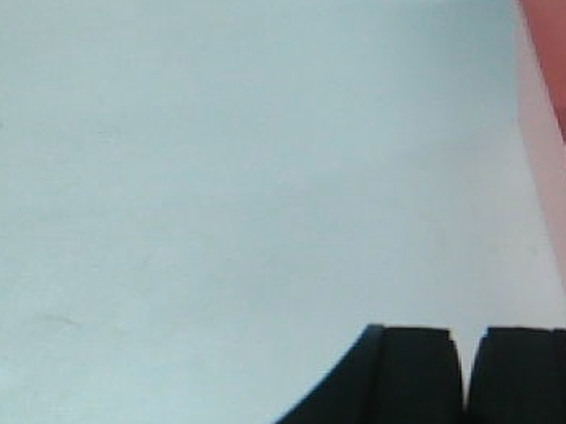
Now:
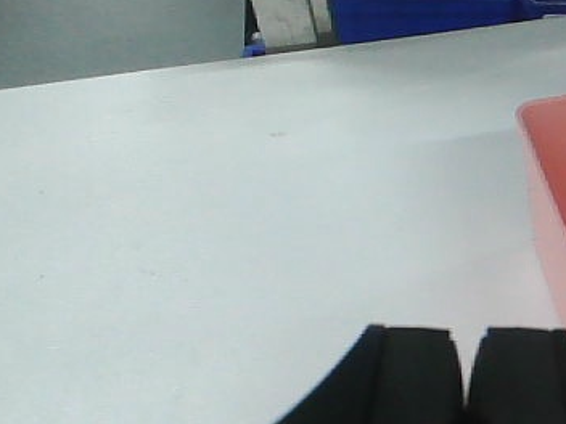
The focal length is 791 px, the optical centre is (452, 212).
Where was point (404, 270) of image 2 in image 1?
[383, 143]
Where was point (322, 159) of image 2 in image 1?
[299, 16]
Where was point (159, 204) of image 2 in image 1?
[123, 55]
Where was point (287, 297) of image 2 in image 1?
[259, 164]
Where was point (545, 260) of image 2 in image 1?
[531, 142]
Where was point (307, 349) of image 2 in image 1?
[280, 219]
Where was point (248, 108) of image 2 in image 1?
out of view
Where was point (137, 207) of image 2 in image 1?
[99, 57]
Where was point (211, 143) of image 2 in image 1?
out of view
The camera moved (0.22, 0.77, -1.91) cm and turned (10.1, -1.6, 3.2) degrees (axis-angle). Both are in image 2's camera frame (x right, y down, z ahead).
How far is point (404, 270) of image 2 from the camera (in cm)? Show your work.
Same point in image 1: (383, 143)
Lens distortion: small
With the camera's turn undone = (383, 143) rotated by (-10.1, 1.6, -3.2) degrees = (405, 286)
Parallax in y = 286 − 270 = 16 px
Pixels from centre = 286 − 212 = 74 px
Depth = (focal length × move down − pixels from centre × move ahead) / parallax = (791 × 0.77 − 74 × (-1.91)) / 16 = (609.07 − (-141.34)) / 16 = 750.41 / 16 = 46.9 cm
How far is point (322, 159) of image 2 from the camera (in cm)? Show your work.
Same point in image 1: (299, 16)
Lens distortion: small
With the camera's turn undone = (299, 16) rotated by (-10.1, 1.6, -3.2) degrees = (319, 168)
Parallax in y = 168 − 159 = 9 px, too small to triangulate
Depth ≈ 54.1 cm
